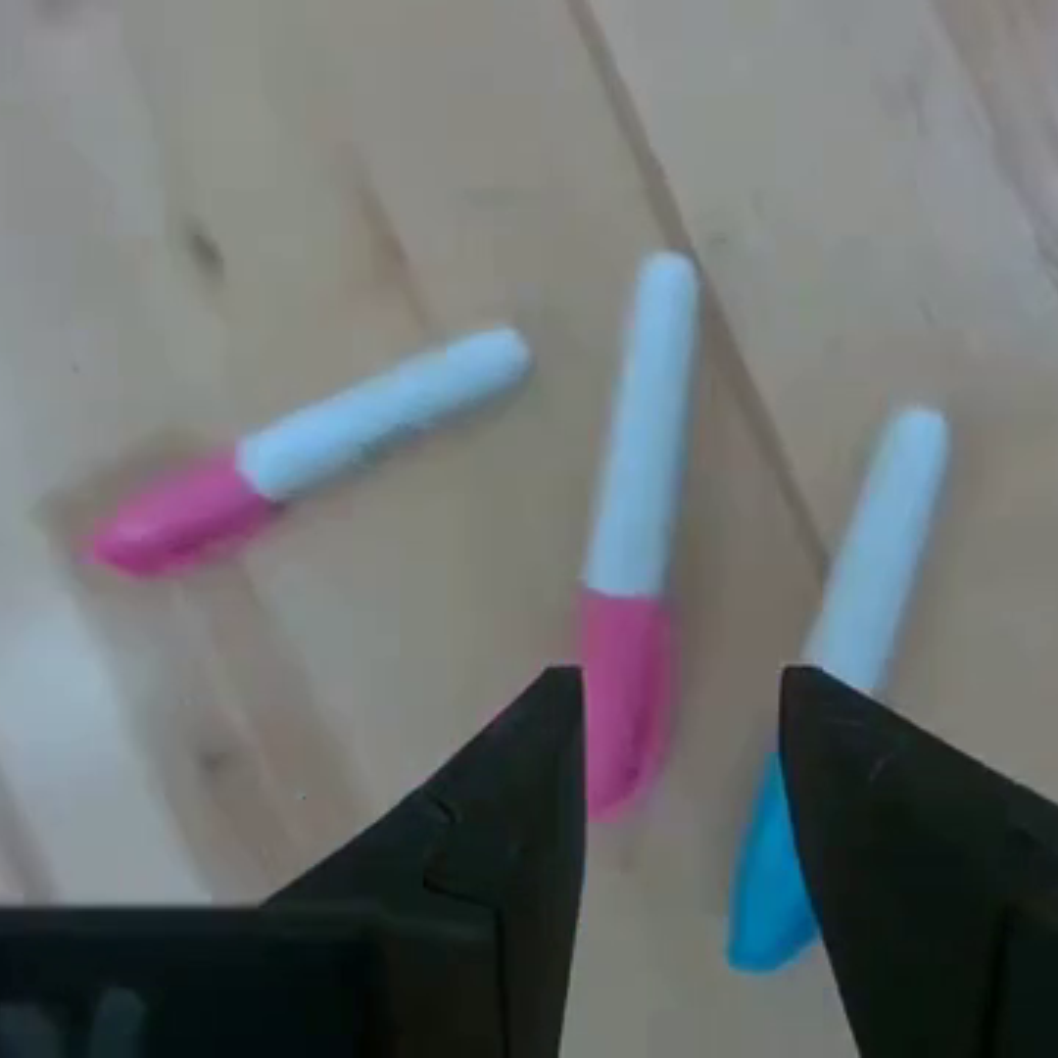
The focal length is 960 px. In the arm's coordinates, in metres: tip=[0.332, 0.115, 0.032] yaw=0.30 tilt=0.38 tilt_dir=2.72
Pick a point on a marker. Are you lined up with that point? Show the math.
Marker: pixel (198, 512)
Going straight down, the gripper lands at: (732, 624)
Offset right in the image ≈ -0.090 m
Offset up in the image ≈ 0.015 m
Image right, in the arm's axes = (cos(yaw), sin(yaw)) = (cos(0.30), sin(0.30)) = (0.955, 0.296)
Image up, in the arm's axes = (-sin(yaw), cos(yaw)) = (-0.296, 0.955)
Move = offset right × image right + offset up × image up = -0.090 × (0.955, 0.296) + 0.015 × (-0.296, 0.955) = (-0.090, -0.012) m
Goal = tip + move = (0.332, 0.115) + (-0.090, -0.012) = (0.242, 0.103) m
Distance to move = √((-0.090)² + (-0.012)²) = 0.091 m
Lined up (within 0.02 m)? 0.091 ≥ 0.02, so no
